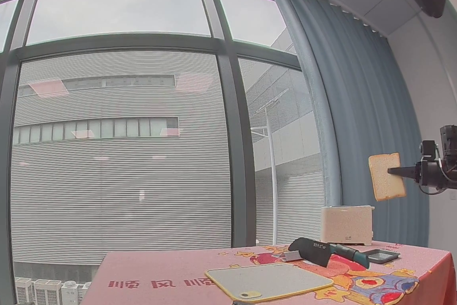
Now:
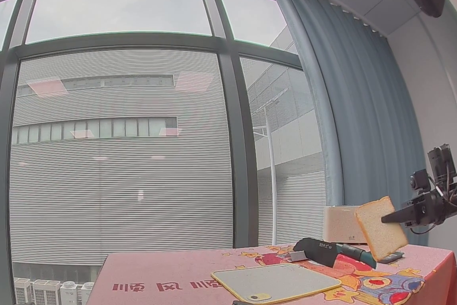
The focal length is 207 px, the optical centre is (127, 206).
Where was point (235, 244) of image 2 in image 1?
[233, 244]
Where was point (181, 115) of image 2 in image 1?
[181, 115]
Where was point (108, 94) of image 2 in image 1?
[109, 95]
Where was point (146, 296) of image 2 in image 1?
[140, 293]
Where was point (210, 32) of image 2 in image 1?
[209, 33]
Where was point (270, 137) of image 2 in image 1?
[270, 138]
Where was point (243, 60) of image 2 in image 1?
[242, 61]
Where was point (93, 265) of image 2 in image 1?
[94, 265]
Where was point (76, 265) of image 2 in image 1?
[77, 265]
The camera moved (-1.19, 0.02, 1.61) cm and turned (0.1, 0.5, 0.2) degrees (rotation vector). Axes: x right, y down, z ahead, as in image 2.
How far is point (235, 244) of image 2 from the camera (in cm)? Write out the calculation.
In image 1: (233, 244)
Lens distortion: too large to triangulate
Depth by eye ~ 111.3 cm
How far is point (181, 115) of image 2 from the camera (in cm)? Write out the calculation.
In image 1: (181, 115)
Lens distortion: too large to triangulate
Depth by eye ~ 115.4 cm
